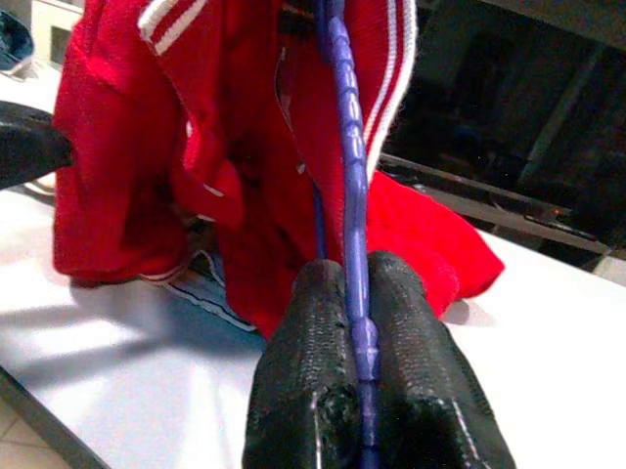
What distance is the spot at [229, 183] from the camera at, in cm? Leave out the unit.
18.7
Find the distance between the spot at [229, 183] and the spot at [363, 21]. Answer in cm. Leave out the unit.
10.1
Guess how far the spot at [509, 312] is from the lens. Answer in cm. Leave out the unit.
38.5
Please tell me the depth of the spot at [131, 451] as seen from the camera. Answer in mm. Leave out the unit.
152
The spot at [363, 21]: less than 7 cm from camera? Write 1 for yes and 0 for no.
0
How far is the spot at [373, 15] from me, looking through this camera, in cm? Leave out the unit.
10.9
